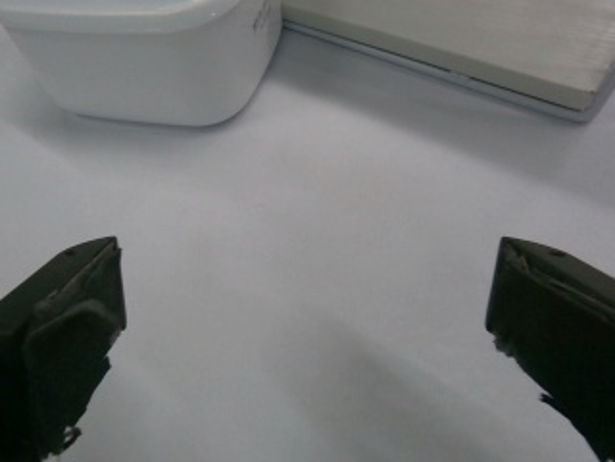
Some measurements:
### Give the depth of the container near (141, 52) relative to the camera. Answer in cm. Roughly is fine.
Maybe 17 centimeters.

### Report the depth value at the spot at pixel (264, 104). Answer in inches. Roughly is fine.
9 inches or so.

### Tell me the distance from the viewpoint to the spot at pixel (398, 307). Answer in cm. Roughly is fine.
Close to 15 centimeters.

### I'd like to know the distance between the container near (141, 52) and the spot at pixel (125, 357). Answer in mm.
About 122 millimeters, straight-line.

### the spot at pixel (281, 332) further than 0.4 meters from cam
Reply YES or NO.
NO.

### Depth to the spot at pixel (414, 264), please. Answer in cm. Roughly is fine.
Roughly 16 centimeters from the viewpoint.

